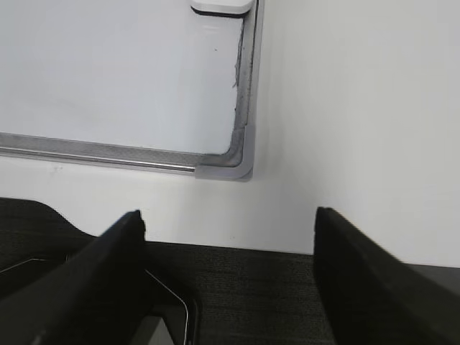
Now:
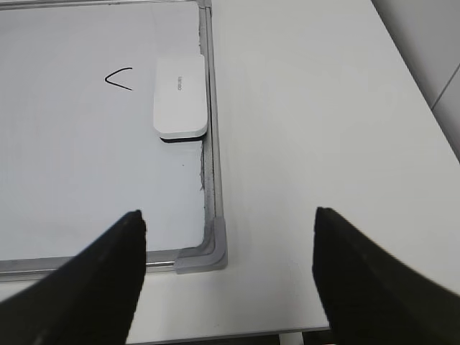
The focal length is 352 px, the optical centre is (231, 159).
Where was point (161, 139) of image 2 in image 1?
[192, 8]
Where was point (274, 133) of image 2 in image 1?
[335, 24]
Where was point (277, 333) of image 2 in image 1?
[290, 256]
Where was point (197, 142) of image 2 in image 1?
[236, 21]
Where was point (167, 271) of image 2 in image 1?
[185, 175]
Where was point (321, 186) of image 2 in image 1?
[375, 105]
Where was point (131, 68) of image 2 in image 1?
out of view
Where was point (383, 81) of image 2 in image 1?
out of view
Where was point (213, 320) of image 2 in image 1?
[228, 233]
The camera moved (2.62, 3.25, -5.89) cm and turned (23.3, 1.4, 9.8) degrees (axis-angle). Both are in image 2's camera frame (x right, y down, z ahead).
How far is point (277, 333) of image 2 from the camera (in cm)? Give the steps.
Same point in image 1: (290, 256)
Lens distortion: small
Corrected for the turn = (290, 256) rotated by (-23.3, -1.4, -9.8) degrees = (327, 424)
Shift in y = 424 - 333 = 91 px
Pixels from centre = 424 - 159 = 265 px
Depth = (focal length * move down - pixels from centre * move ahead) / shift = (352 * 3.25 - 265 * (-5.89)) / 91 = (1144 - (-1560.85)) / 91 = 2704.85 / 91 = 29.7 cm
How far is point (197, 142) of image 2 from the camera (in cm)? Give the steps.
Same point in image 1: (236, 21)
Lens distortion: small
Corrected for the turn = (236, 21) rotated by (-23.3, -1.4, -9.8) degrees = (217, 172)
Shift in y = 172 - 142 = 30 px
Pixels from centre = 172 - 159 = 13 px
Depth = (focal length * move down - pixels from centre * move ahead) / shift = (352 * 3.25 - 13 * (-5.89)) / 30 = (1144 - (-76.57)) / 30 = 1220.57 / 30 = 40.7 cm
